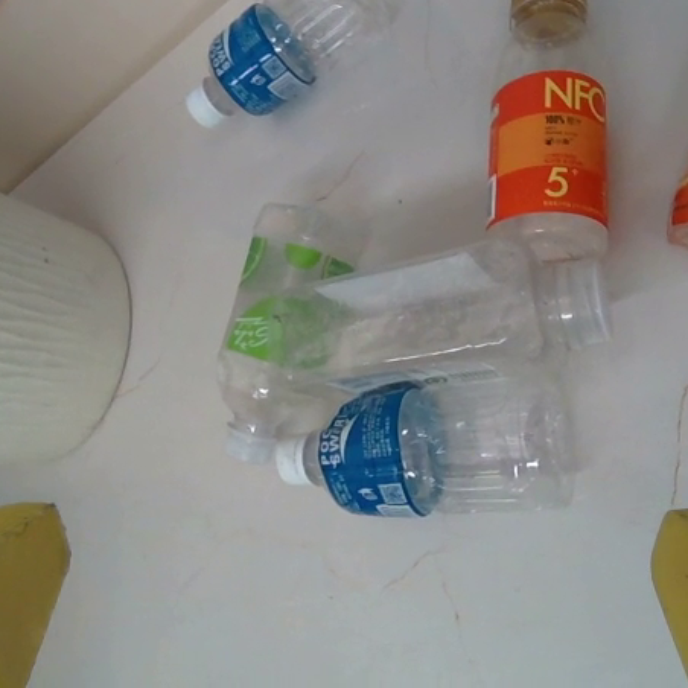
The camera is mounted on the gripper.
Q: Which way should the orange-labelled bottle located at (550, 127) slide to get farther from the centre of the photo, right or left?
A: right
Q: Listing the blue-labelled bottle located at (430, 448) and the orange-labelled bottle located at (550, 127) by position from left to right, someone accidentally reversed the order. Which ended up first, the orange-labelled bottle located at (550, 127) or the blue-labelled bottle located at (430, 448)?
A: the orange-labelled bottle
